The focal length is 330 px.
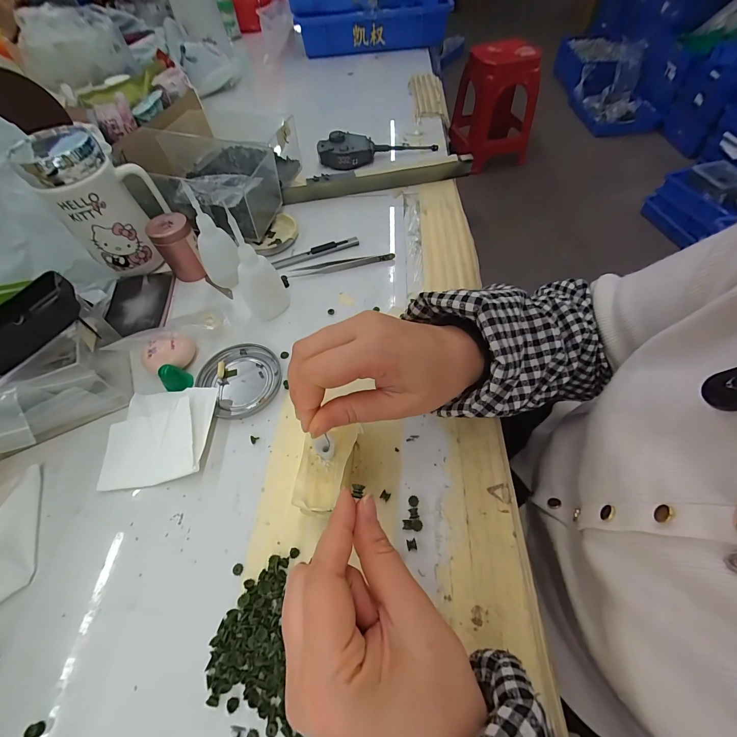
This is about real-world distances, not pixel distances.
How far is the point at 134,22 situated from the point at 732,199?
6.861 feet

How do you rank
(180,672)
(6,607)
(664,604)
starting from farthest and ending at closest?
(6,607), (180,672), (664,604)

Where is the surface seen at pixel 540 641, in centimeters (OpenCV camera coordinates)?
(10.9, 17.3, 20.9)

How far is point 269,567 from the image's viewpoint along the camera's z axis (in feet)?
0.762

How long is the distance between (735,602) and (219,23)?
1.204 metres

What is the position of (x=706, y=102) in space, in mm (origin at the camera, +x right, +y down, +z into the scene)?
(1764, -1388, 1724)

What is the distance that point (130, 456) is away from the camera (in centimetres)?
28.4

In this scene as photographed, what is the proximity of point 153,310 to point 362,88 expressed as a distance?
897 millimetres

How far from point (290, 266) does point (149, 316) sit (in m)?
0.166

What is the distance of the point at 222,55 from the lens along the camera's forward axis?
0.699 metres

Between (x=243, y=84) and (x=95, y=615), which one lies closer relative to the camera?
(x=95, y=615)

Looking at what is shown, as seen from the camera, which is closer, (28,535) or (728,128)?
(28,535)

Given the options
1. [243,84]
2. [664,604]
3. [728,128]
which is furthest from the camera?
[728,128]

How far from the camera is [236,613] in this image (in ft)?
0.726

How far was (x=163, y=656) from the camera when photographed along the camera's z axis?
212 millimetres

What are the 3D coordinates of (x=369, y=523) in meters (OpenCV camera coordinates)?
(0.000, 0.080, 0.171)

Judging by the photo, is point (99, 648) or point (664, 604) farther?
point (99, 648)

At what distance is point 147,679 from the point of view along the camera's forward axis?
0.680 ft

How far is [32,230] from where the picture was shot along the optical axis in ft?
1.161

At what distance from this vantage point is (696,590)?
0.161m

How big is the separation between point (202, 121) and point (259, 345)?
444 millimetres

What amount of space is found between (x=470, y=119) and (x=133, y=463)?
2592 millimetres

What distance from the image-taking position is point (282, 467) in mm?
275
